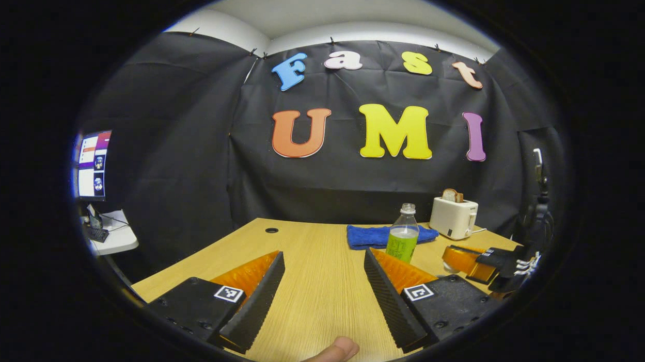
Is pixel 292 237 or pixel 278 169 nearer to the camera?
pixel 292 237

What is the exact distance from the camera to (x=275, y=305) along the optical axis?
0.18 meters

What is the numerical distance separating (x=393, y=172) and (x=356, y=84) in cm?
46.8

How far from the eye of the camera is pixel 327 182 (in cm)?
63.0

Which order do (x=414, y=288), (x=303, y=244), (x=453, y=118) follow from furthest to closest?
(x=453, y=118)
(x=303, y=244)
(x=414, y=288)

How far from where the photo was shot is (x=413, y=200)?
1.957 ft

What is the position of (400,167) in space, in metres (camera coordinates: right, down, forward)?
(0.306, -0.060, 0.597)

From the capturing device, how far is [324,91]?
0.64 metres

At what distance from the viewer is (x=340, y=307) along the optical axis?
185 mm

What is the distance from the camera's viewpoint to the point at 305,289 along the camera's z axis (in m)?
0.23

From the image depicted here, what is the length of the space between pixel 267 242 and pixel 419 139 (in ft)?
2.33

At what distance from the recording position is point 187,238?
0.47 meters

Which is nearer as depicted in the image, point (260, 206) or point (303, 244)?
point (303, 244)

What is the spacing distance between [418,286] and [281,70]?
3.255 ft

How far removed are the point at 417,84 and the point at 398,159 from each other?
0.48m

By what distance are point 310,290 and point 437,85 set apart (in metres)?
1.07

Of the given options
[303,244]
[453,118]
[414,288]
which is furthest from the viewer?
[453,118]

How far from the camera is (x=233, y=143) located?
67.8cm

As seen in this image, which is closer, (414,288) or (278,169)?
(414,288)

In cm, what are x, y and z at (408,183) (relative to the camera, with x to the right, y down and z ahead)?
(34.0, 0.9, 59.4)

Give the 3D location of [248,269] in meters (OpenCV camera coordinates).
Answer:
(-0.054, 0.072, 0.095)

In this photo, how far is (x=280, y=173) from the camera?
2.145ft

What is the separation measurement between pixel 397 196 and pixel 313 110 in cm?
53.1
